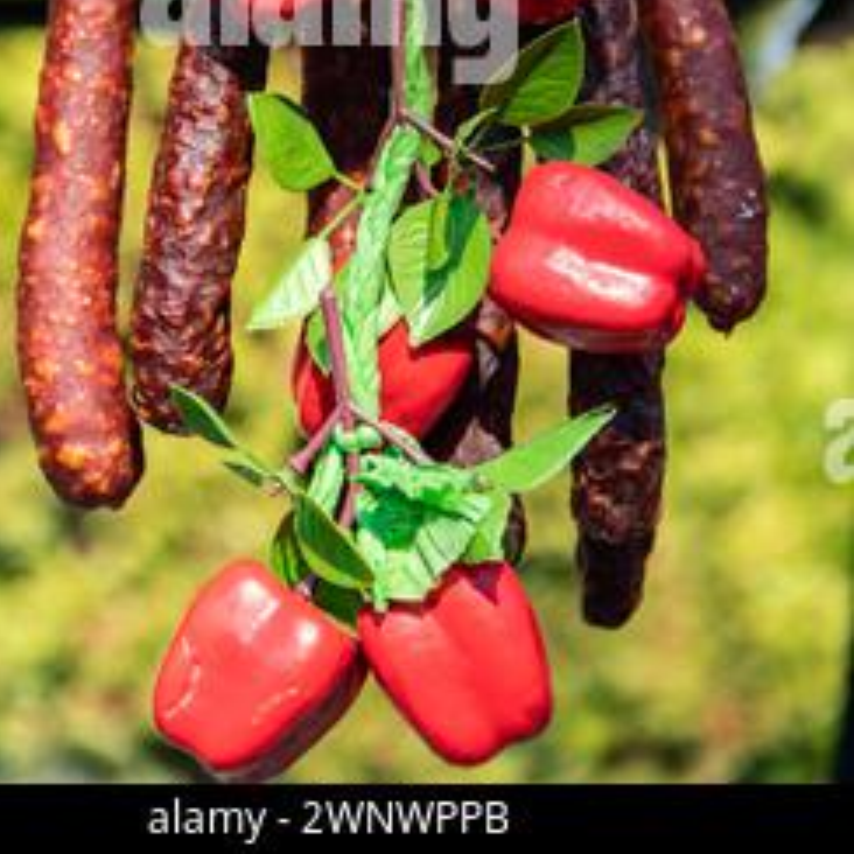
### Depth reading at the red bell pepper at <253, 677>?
1.56 meters

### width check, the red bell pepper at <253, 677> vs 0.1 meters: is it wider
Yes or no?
No

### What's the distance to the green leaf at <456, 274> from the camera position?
1.57 meters

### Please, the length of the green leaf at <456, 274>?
0.05 meters

